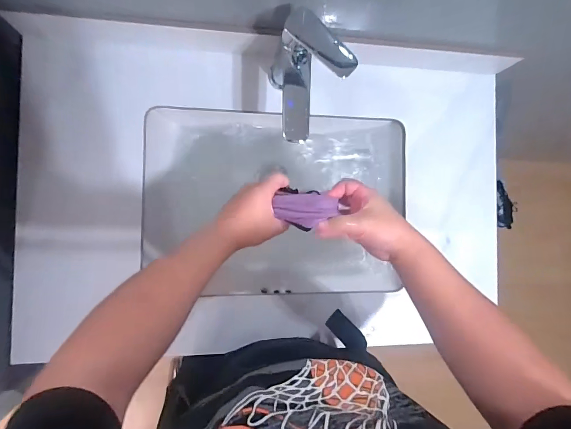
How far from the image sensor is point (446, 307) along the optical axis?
39.0 cm

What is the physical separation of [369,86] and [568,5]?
1.43m

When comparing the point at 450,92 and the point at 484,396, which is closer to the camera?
the point at 484,396

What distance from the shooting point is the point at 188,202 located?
0.66 m

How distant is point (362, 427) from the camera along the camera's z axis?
11.28 inches

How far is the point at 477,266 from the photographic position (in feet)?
2.04

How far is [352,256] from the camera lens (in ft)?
2.17

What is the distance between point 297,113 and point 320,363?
30.0cm

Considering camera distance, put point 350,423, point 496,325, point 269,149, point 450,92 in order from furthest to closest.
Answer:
point 269,149
point 450,92
point 496,325
point 350,423

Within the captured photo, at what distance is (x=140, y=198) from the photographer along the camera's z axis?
533 mm

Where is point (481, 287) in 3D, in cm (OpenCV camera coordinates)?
(35.5, 13.1, 62.5)

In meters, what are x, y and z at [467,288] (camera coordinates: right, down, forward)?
(0.202, 0.081, 0.382)

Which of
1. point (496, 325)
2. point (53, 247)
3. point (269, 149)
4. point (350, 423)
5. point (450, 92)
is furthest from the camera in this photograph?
point (269, 149)

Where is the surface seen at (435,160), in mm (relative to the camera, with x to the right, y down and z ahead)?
(266, -97, 606)

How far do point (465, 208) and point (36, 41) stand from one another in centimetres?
74.9

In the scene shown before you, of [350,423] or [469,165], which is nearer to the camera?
[350,423]

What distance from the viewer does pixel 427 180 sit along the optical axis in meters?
0.61

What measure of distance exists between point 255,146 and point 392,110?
26.2cm

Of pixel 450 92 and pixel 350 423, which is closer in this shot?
pixel 350 423

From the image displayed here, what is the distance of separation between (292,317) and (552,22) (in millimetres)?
1696

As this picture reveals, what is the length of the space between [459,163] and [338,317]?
351 millimetres

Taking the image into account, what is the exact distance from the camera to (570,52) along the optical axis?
1480 millimetres

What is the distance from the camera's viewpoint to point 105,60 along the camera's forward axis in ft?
1.69
